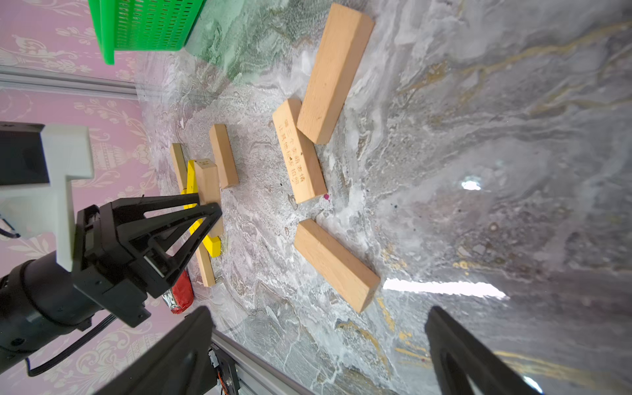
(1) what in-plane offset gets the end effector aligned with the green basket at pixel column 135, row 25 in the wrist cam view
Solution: Left 22 cm, up 14 cm.
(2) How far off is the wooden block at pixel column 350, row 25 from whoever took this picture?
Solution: 12 cm.
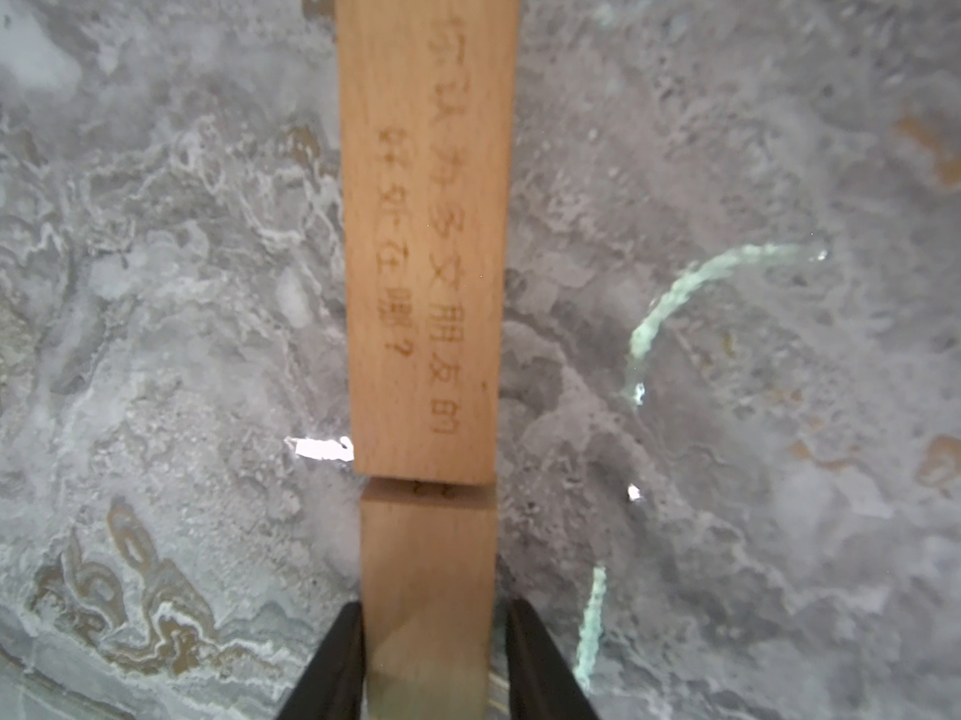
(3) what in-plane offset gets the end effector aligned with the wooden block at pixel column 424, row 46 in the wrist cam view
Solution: Left 0 cm, up 10 cm.
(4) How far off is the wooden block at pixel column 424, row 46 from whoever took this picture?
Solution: 6 cm.
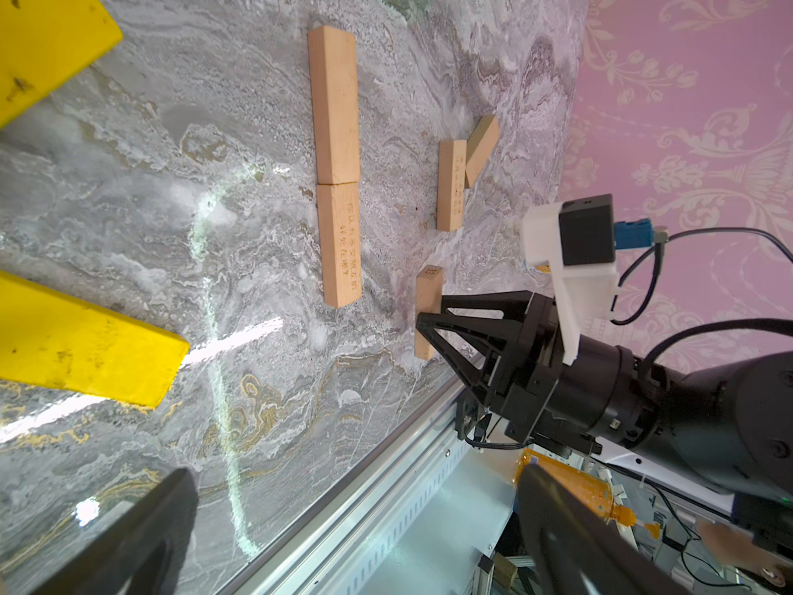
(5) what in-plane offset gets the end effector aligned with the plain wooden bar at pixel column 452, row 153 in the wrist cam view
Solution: Right 8 cm, up 6 cm.
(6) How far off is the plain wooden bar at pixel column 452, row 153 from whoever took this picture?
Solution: 29 cm.
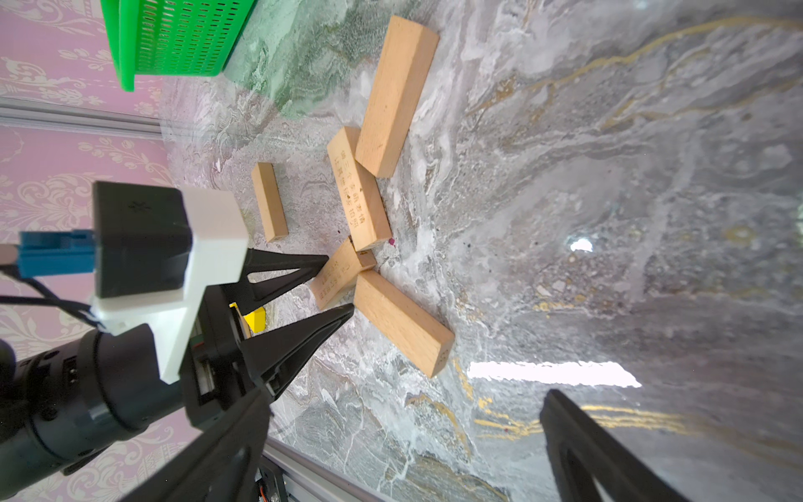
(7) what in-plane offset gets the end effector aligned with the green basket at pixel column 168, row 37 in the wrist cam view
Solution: Left 22 cm, up 13 cm.
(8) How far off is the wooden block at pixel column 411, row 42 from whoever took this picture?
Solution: 14 cm.
